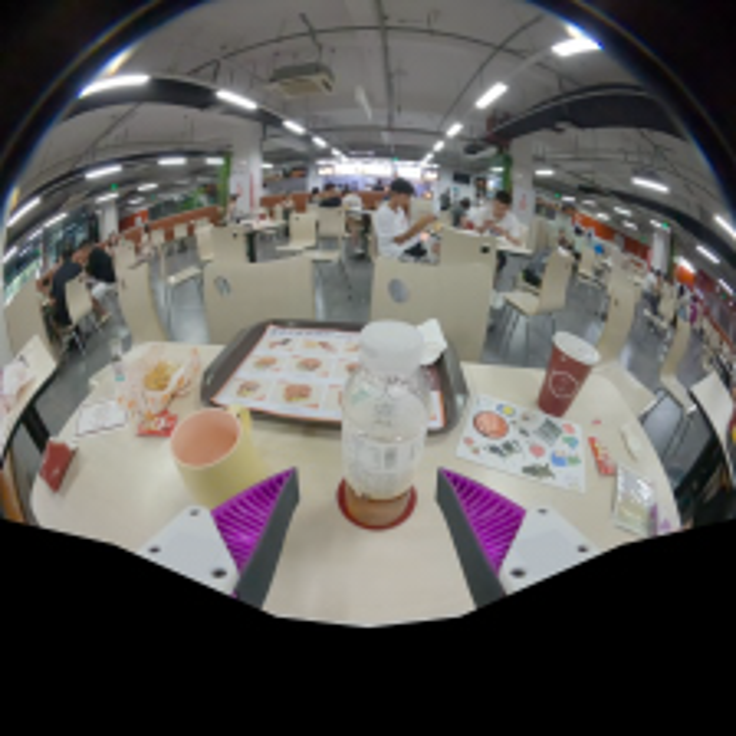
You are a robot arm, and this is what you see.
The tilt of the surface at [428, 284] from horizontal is 74°.
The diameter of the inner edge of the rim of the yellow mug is 3.1 inches.
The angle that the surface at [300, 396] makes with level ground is 1°.
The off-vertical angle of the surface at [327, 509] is 90°.
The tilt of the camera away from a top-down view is 55°.
